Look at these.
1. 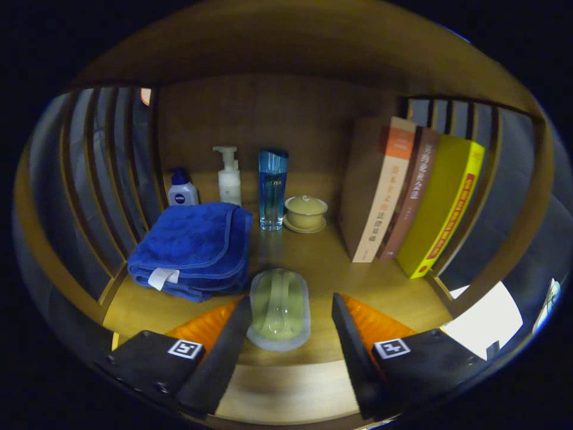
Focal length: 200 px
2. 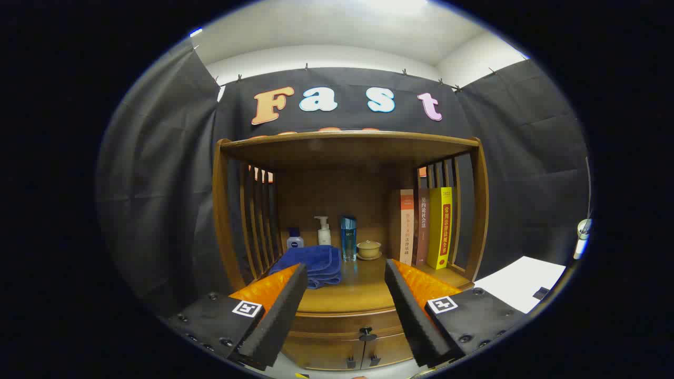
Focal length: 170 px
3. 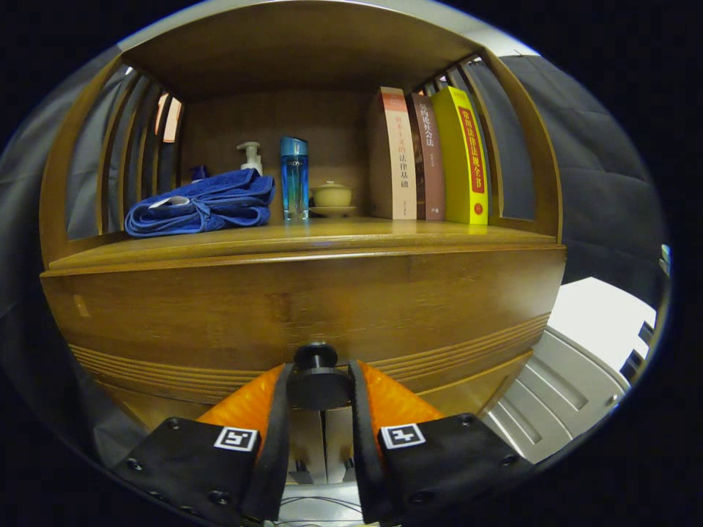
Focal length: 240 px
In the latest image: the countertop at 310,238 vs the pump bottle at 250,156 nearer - the countertop
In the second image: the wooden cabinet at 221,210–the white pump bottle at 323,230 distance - 375 millimeters
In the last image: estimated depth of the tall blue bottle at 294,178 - 411 millimeters
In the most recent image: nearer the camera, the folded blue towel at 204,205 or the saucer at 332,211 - the folded blue towel
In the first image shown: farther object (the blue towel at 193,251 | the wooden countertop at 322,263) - the wooden countertop
